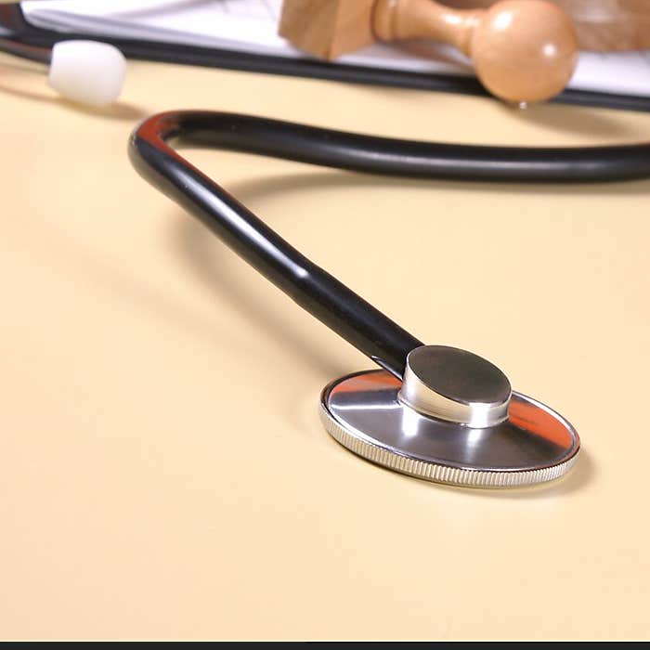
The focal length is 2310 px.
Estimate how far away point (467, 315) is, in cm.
49.0
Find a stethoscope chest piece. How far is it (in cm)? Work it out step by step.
Pixel: (450, 423)
Edges: (323, 397), (578, 449)
Size in the image = sqrt((578 - 323)**2 + (449 - 397)**2) = 260 px
Actual size ~ 5.0 cm
Distance from the camera = focal length * actual size / size in the image = 2310 * 5.0 / 260 = 44.4 cm
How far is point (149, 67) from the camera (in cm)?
58.5
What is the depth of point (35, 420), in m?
0.437
